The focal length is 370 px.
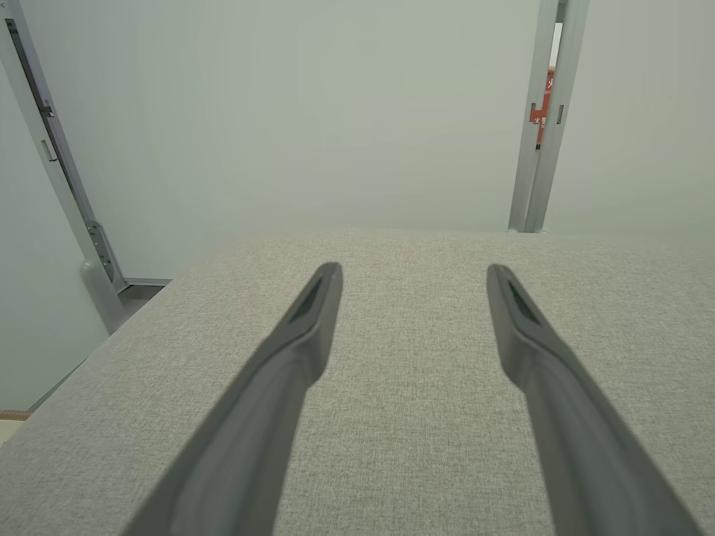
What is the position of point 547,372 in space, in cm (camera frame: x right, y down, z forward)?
(3.9, 2.1, 7.0)

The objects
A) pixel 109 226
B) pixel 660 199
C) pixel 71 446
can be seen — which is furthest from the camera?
pixel 109 226

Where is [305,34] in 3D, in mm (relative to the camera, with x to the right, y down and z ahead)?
(-94, -427, 657)

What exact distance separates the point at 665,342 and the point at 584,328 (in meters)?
0.06

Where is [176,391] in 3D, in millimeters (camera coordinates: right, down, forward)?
(-131, 91, 283)

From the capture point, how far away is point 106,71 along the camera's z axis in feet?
2.47

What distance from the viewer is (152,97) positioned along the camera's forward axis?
76.5 cm

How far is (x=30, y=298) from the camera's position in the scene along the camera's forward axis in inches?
25.20

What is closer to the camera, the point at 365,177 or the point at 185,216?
the point at 365,177

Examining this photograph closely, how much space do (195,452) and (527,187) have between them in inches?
31.37

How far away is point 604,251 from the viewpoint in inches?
15.76

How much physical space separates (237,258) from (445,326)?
0.920 ft

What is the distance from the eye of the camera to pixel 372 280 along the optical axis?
37.9 cm

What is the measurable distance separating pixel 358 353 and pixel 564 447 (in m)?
0.24

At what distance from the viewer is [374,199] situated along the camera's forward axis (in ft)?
2.62

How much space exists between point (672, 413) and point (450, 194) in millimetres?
606

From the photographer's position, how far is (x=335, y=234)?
1.617 ft

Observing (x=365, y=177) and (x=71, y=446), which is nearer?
(x=71, y=446)

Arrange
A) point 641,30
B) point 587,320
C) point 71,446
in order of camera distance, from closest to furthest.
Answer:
point 71,446
point 587,320
point 641,30

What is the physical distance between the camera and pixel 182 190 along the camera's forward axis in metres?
0.86

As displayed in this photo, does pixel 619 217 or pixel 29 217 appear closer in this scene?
pixel 29 217

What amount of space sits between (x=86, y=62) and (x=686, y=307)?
1.06m

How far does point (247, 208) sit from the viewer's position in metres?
0.86
